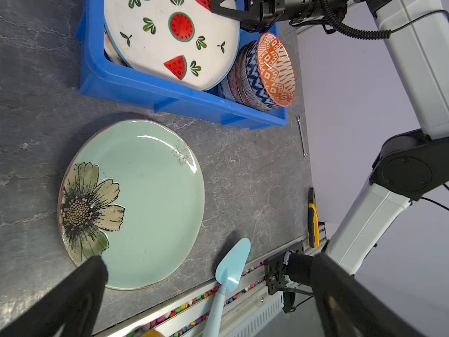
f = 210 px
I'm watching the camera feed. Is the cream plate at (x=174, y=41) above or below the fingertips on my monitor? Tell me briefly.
In the image, the cream plate at (x=174, y=41) is above the fingertips.

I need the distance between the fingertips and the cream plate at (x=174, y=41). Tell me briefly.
My estimate: 29.0 centimeters.

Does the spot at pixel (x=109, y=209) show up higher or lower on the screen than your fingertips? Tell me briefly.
In the photo, the spot at pixel (x=109, y=209) appears higher than the fingertips.

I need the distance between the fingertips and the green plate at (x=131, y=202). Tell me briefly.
My estimate: 20.1 centimeters.

